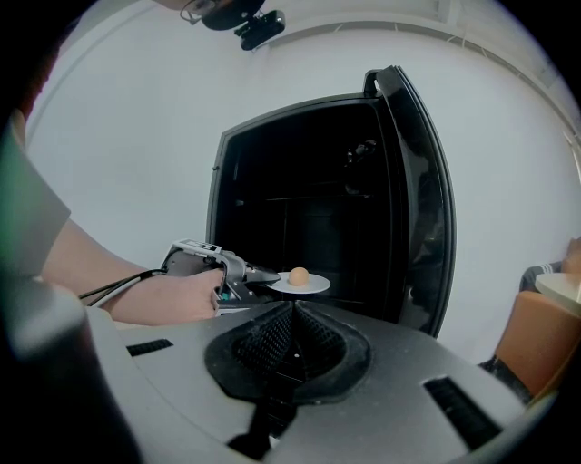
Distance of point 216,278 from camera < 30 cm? yes
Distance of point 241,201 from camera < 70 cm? yes
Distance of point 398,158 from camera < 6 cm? no
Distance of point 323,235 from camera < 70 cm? yes
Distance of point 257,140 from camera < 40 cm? yes
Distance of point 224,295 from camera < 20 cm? yes
